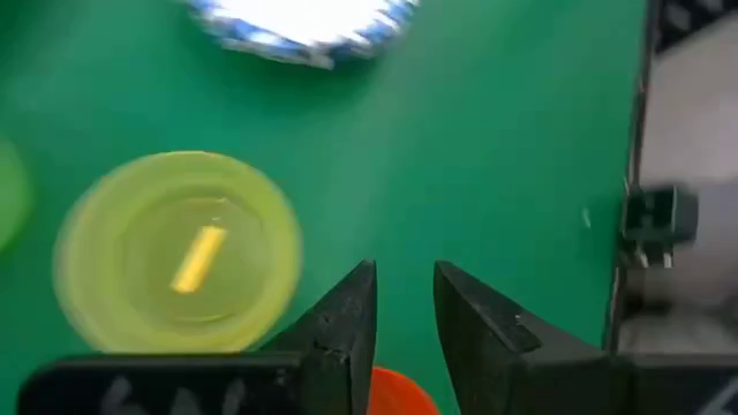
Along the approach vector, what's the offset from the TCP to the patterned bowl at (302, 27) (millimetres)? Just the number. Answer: 178
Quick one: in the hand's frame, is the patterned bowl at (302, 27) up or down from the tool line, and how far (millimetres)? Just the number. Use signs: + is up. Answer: 86
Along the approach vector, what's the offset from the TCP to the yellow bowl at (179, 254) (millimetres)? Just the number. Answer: 124
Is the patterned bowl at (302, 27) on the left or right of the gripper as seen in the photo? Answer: left
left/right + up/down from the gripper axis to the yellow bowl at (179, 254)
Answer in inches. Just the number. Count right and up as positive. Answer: -5.4, -2.2
